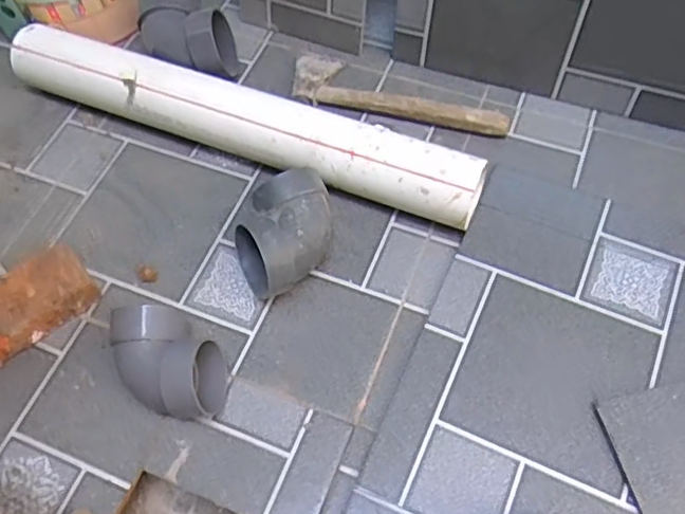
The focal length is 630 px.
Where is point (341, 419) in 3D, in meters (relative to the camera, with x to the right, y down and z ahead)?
(-0.001, 0.176, 0.683)

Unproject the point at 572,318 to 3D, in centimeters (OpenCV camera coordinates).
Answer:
(26.2, 7.0, 71.5)

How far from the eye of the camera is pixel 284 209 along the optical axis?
2.382ft

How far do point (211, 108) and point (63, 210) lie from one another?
0.24 m

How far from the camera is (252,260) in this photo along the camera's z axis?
756mm

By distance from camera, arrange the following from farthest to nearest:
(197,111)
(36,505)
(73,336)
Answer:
1. (197,111)
2. (73,336)
3. (36,505)

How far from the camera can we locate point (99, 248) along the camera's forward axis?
2.634ft

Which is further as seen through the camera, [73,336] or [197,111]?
[197,111]

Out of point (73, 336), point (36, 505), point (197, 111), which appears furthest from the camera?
point (197, 111)

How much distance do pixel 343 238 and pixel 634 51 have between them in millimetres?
442

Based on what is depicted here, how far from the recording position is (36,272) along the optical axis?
740 mm

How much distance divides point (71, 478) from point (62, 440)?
4.6cm

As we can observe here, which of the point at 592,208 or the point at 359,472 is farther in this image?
the point at 592,208

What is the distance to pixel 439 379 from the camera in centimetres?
69.0

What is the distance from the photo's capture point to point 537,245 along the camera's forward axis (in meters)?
0.78

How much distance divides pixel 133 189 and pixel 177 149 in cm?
8.3

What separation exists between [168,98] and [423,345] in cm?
45.7

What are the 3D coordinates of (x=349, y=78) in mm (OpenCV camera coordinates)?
(10, -264, 930)

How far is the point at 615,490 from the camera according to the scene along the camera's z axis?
24.77 inches

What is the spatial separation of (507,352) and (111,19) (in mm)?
747

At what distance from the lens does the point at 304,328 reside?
2.409 ft

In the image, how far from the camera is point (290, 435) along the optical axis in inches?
26.59
